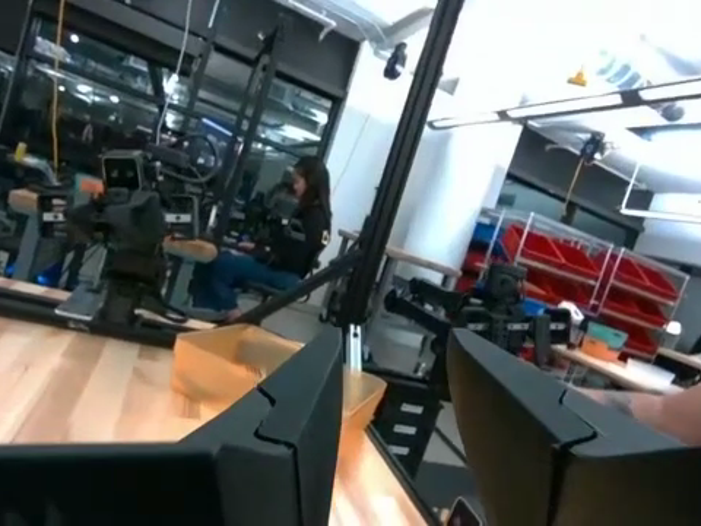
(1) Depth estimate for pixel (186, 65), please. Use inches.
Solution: 170.5
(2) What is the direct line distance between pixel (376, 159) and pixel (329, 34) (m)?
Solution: 1.346
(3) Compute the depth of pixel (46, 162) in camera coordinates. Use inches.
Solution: 143.9
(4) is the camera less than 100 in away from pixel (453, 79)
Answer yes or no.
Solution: No.
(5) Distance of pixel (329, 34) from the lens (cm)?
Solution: 480.8
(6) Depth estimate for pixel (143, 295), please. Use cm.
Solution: 73.9
